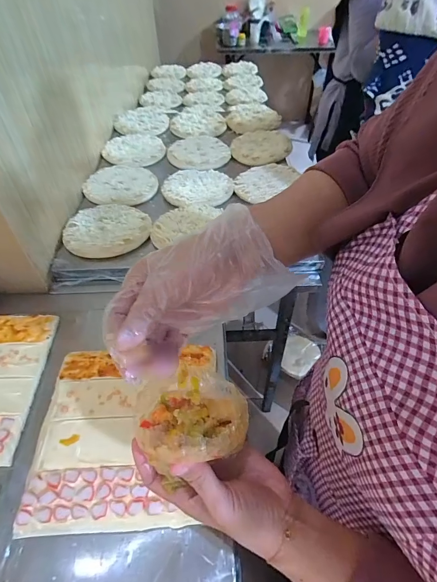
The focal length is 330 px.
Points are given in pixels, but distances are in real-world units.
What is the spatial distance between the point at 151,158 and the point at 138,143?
11.6cm

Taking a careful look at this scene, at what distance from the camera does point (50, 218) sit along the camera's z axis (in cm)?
75.3

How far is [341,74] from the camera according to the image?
109.9cm

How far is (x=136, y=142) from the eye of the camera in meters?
1.145

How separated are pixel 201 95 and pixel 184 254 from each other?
5.635ft

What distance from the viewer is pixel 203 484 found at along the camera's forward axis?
0.793ft

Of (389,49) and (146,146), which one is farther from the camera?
(146,146)

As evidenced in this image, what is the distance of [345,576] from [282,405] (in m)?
1.033

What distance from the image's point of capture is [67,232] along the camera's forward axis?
2.540 feet

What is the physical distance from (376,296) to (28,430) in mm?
529

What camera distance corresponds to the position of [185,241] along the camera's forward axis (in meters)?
0.239

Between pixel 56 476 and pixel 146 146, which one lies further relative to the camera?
pixel 146 146

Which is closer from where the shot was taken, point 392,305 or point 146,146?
point 392,305

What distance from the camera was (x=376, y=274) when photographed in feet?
0.588

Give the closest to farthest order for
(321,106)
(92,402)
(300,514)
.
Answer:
(300,514) → (92,402) → (321,106)

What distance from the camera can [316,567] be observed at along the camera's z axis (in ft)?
0.782

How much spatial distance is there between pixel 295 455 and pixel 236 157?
92.4 centimetres

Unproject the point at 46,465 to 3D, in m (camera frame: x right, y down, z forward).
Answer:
(-0.228, 0.231, 0.433)

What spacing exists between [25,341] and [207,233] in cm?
48.1

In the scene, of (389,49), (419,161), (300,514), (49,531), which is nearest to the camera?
(419,161)

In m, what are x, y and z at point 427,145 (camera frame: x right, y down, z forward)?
(0.118, -0.082, 0.185)

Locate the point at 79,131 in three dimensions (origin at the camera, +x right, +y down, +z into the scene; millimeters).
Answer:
(-462, -528, 1084)

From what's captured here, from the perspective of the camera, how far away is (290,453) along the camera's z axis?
0.452m
